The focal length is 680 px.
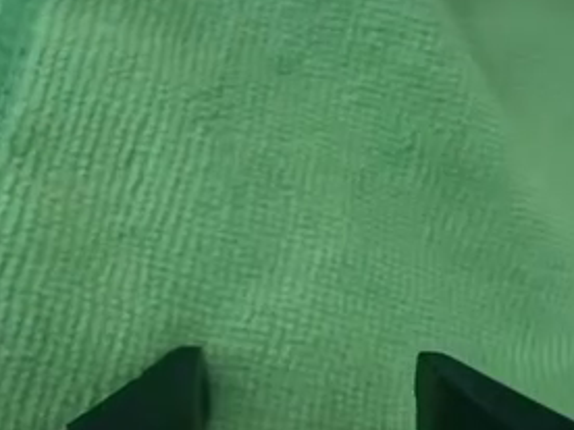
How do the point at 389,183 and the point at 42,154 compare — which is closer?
the point at 42,154

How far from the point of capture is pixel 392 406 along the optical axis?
0.11m

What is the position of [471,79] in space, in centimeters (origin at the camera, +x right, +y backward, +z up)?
(3.4, -12.8, 2.5)

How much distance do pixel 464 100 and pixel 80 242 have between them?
0.07m

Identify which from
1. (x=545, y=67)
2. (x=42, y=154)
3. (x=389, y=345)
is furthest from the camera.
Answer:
(x=545, y=67)

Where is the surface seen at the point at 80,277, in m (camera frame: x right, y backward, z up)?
(-0.030, -0.095, -0.009)

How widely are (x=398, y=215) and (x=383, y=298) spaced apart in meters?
0.01

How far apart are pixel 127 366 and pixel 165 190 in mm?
27

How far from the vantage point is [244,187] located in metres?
0.11

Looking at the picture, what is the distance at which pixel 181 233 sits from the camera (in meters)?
0.10

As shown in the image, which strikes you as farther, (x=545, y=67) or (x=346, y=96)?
(x=545, y=67)

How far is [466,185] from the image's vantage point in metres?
0.12

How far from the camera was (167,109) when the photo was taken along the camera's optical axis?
10.4 cm

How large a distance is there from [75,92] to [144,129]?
1.1cm

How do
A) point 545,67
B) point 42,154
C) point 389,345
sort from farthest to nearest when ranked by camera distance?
1. point 545,67
2. point 389,345
3. point 42,154

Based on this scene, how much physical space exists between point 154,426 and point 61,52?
0.06 m

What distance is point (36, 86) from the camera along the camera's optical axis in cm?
9.5

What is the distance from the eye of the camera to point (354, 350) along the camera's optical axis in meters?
0.11

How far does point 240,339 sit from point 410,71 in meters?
0.06

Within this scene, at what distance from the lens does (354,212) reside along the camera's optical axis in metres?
0.12

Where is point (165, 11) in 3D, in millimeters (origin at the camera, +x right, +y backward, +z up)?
(-19, -105, 31)

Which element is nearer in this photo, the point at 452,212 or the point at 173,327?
the point at 173,327

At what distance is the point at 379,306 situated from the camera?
0.12m
